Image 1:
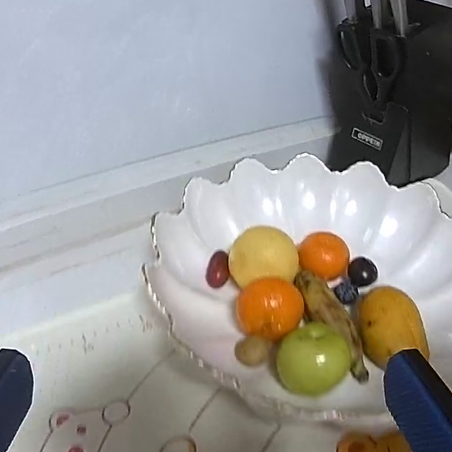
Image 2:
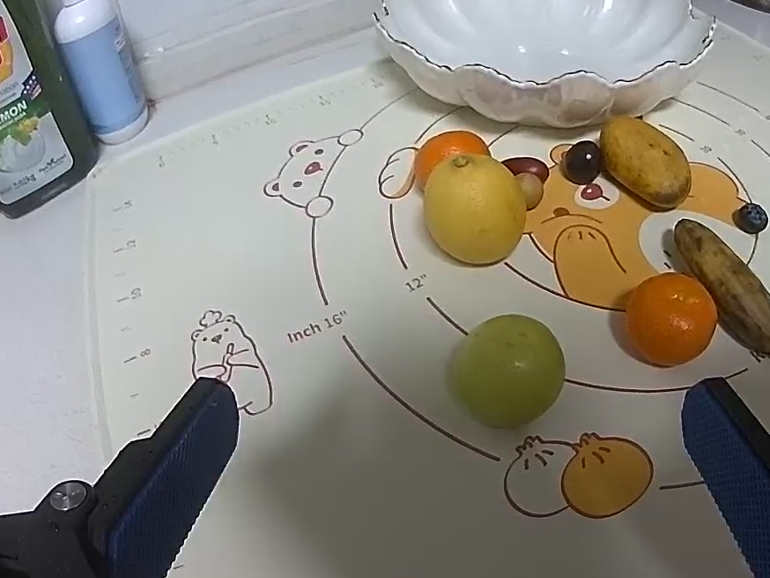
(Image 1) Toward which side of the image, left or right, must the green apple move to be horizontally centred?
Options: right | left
left
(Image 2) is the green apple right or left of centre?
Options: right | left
right
